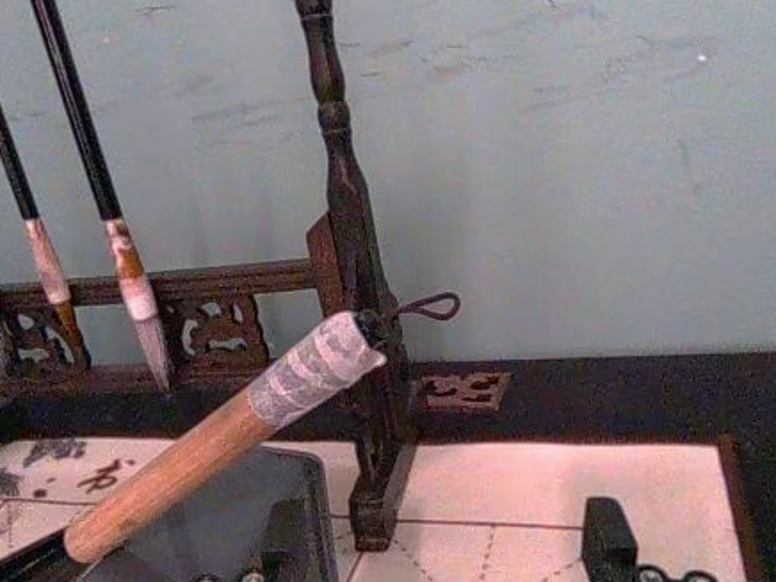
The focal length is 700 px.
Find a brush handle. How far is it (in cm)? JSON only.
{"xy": [333, 356], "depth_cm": 15.3}
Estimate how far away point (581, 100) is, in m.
0.347
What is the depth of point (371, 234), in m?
0.284
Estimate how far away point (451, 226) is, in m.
0.390
